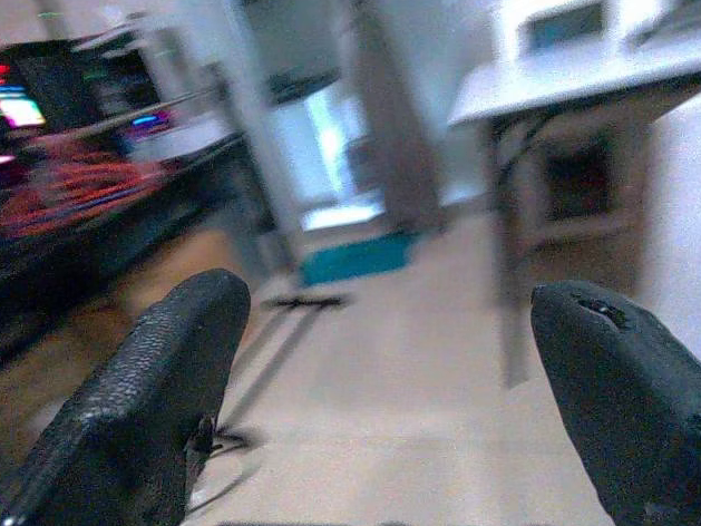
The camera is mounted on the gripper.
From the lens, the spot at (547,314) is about 9.1 cm away.
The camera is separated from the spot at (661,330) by 6.8 cm.
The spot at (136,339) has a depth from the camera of 6.9 cm.
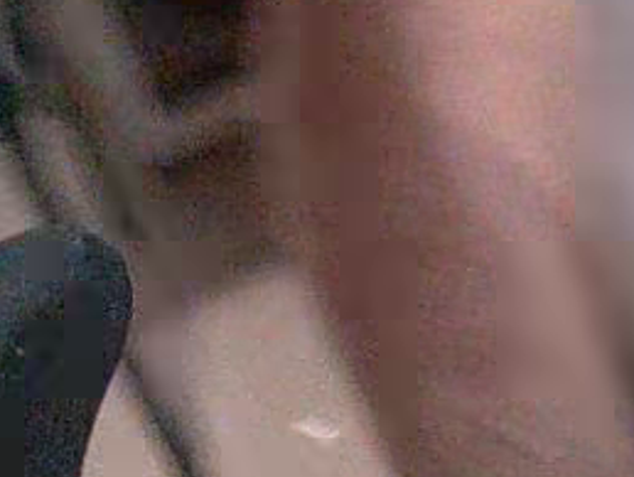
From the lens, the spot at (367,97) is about 47.3 cm away.
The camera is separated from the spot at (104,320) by 9.4 cm.
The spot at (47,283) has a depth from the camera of 8.3 cm.
